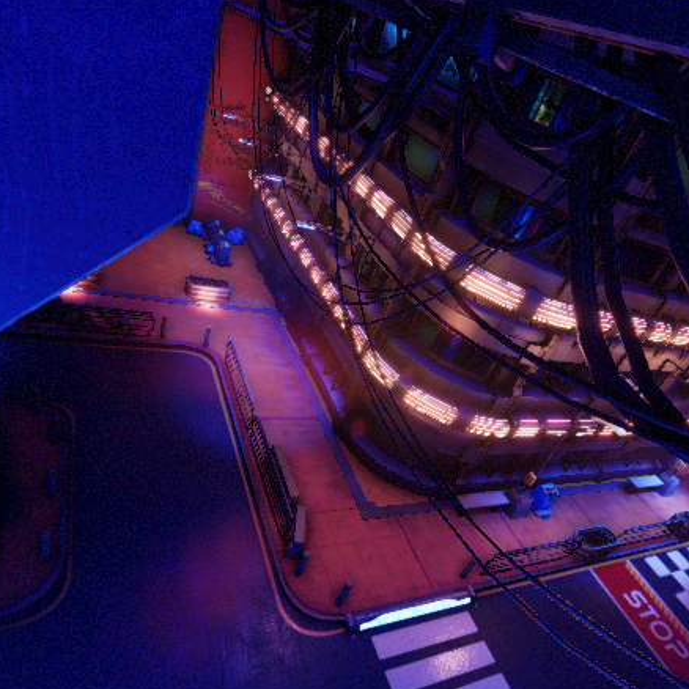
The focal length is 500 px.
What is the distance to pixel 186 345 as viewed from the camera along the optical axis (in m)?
23.6

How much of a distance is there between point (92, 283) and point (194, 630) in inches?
697

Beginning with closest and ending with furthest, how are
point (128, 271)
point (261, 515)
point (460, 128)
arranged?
point (460, 128)
point (261, 515)
point (128, 271)

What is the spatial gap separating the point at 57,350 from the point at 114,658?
12.9 m

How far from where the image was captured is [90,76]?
20.2 ft

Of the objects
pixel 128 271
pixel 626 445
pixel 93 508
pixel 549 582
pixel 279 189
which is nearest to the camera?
pixel 93 508

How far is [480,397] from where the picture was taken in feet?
56.8

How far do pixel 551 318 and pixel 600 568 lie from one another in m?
12.0

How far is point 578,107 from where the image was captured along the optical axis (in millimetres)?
4405

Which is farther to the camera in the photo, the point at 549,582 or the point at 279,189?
the point at 279,189

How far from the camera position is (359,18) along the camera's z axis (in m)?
8.85

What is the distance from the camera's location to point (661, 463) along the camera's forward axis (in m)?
26.6

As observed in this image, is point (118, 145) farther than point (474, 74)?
No

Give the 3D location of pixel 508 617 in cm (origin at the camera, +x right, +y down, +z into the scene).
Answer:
(571, 948, 1609)

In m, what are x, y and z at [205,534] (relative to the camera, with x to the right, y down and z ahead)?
(-4.30, 6.00, 15.63)

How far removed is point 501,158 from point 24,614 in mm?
17157

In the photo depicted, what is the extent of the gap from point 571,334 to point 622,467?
1388cm

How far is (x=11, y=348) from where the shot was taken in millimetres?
20288

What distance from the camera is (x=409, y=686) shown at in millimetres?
13178

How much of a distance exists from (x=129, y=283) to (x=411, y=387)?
1646 cm

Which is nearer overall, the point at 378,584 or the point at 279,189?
the point at 378,584

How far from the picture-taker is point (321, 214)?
86.4ft

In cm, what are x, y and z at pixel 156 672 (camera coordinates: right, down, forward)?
(-455, 803, 1192)
